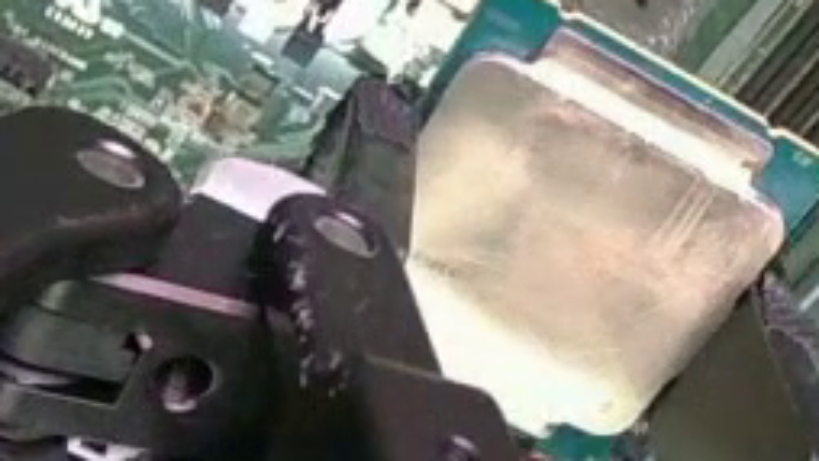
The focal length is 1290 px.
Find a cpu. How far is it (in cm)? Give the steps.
Position in the image: (594, 220)
Opposite edges: (416, 145), (722, 318)
Size in pixels = sqrt((722 - 416)^2 + (318 - 145)^2) = 352 px
Physical size ≈ 4.1 cm
Distance from the camera = focal length * physical size / size in pixels = 1290 * 4.1 / 352 = 15.0 cm
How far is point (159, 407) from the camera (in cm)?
10.5
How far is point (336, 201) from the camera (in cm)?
11.9
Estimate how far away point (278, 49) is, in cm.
29.2
